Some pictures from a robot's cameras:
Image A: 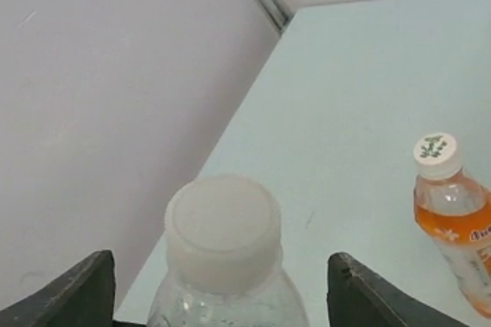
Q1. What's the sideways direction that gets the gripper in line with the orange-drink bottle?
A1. right

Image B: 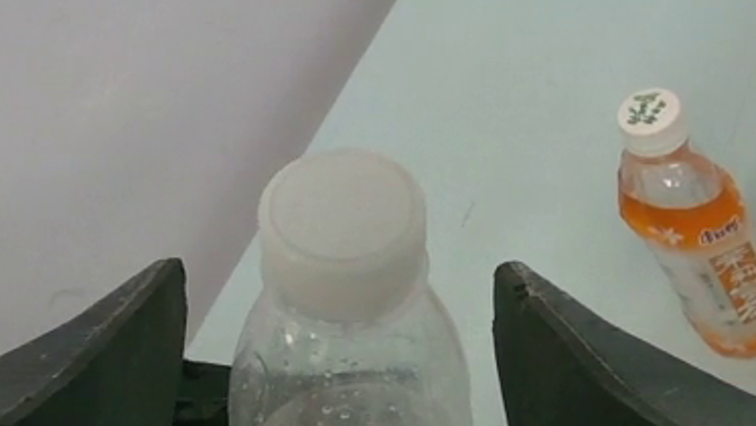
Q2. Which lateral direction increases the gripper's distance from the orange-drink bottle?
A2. left

